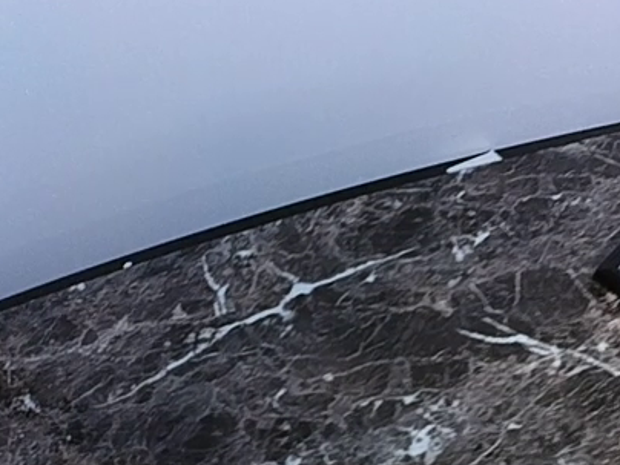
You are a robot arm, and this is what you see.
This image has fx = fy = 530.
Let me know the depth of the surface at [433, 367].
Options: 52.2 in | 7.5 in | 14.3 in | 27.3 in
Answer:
14.3 in
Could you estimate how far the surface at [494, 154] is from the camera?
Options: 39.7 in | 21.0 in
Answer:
21.0 in
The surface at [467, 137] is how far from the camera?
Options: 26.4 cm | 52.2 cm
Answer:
52.2 cm
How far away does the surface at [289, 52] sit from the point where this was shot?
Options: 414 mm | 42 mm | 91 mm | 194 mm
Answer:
414 mm
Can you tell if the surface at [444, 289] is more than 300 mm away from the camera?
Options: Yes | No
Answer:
Yes
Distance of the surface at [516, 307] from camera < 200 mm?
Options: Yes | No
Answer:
No
